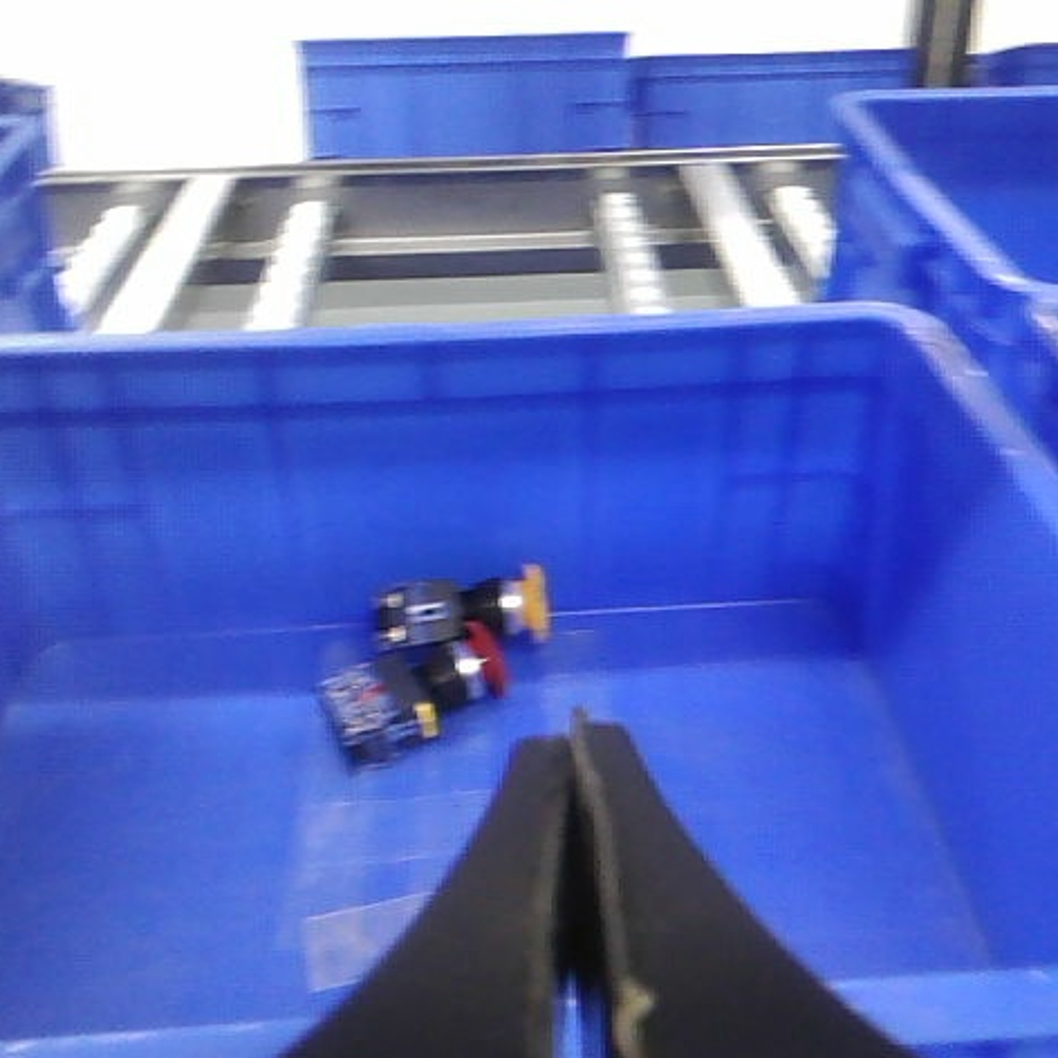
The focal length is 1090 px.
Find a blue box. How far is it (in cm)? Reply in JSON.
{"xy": [769, 99], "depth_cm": 147.7}
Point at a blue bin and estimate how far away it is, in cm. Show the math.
Position in the image: (525, 90)
Endpoints: (307, 100), (627, 92)
Apparent span = √((627 − 307)² + (100 − 92)²) = 320 px
Real span ≈ 36.0 cm
Distance = focal length × real span ÷ apparent span = 1090 × 36.0 ÷ 320 = 122.6 cm
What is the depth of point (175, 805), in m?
0.449
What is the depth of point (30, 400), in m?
0.454
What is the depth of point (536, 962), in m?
0.074
